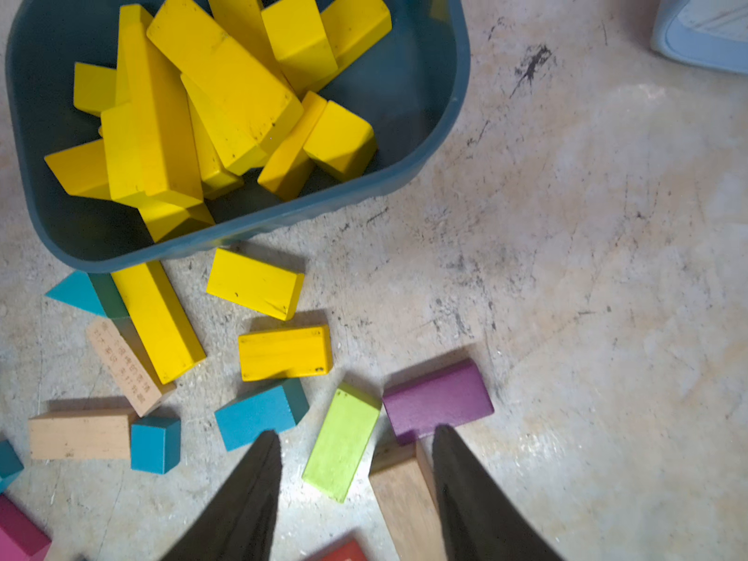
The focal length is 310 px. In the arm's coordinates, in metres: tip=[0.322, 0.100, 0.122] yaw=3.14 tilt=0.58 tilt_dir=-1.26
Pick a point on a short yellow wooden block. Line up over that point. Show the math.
Short yellow wooden block: at (283, 353)
Where the gripper would land: (388, 374)
Offset right in the picture ≈ -0.066 m
Offset up in the picture ≈ 0.013 m
Picture right, in the arm's axes = (cos(yaw), sin(yaw)) = (cos(3.14), sin(3.14)) = (-1.000, 0.002)
Picture up, in the arm's axes = (-sin(yaw), cos(yaw)) = (-0.002, -1.000)
Move = offset right × picture right + offset up × picture up = -0.066 × (-1.000, 0.002) + 0.013 × (-0.002, -1.000) = (0.066, -0.013) m
New position = tip + move = (0.322, 0.100) + (0.066, -0.013) = (0.388, 0.087) m
Distance to move = √(0.066² + (-0.013)²) = 0.067 m
Lined up before moving (within 0.02 m)? 0.067 ≥ 0.02, so no
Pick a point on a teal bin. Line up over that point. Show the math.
Teal bin: at (404, 84)
Where the gripper would land: (388, 374)
Offset right in the picture ≈ 0.012 m
Offset up in the picture ≈ 0.174 m
Picture right, in the arm's axes = (cos(yaw), sin(yaw)) = (cos(3.14), sin(3.14)) = (-1.000, 0.002)
Picture up, in the arm's axes = (-sin(yaw), cos(yaw)) = (-0.002, -1.000)
Move = offset right × picture right + offset up × picture up = 0.012 × (-1.000, 0.002) + 0.174 × (-0.002, -1.000) = (-0.012, -0.174) m
New position = tip + move = (0.322, 0.100) + (-0.012, -0.174) = (0.310, -0.074) m
Distance to move = √((-0.012)² + (-0.174)²) = 0.174 m
Lined up before moving (within 0.02 m)? 0.174 ≥ 0.02, so no
